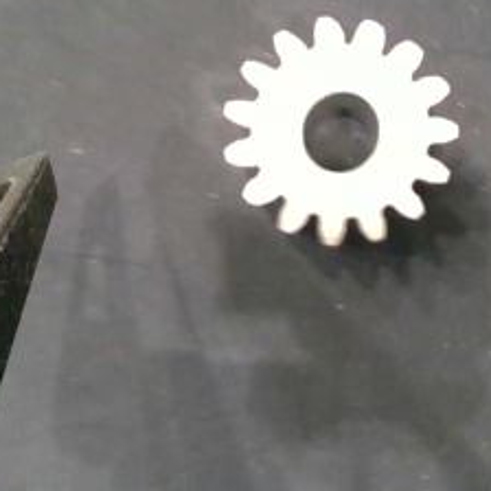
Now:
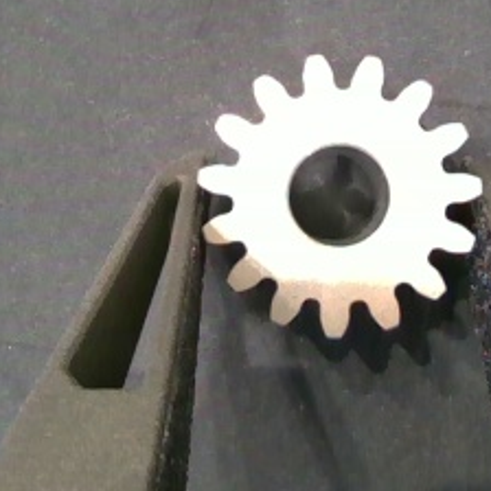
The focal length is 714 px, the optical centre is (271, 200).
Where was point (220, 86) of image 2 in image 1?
[268, 37]
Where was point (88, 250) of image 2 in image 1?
[158, 178]
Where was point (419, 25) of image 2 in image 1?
out of view
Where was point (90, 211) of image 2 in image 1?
[160, 144]
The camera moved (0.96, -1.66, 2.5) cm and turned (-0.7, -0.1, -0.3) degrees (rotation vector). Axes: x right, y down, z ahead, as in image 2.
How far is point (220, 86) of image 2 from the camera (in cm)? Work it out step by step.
In image 1: (268, 37)
Lens distortion: small
Without the rotation = (268, 37) rotated by (0.7, 0.1, 0.3) degrees = (270, 28)
Disparity in y = 28 - 86 = -58 px
Pixels from centre = 28 - 200 = -172 px
Depth = (focal length * move down - pixels from centre * move ahead) / disparity = (714 * (-1.66) - (-172) * 2.5) / (-58) = (-1185.24 - (-430)) / (-58) = -755.24 / (-58) = 13.0 cm
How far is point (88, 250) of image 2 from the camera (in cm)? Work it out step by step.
In image 1: (158, 178)
Lens distortion: small
Without the rotation = (158, 178) rotated by (0.7, 0.1, 0.3) degrees = (159, 169)
Disparity in y = 169 - 250 = -81 px
Pixels from centre = 169 - 200 = -31 px
Depth = (focal length * move down - pixels from centre * move ahead) / disparity = (714 * (-1.66) - (-31) * 2.5) / (-81) = (-1185.24 - (-77.5)) / (-81) = -1107.74 / (-81) = 13.7 cm
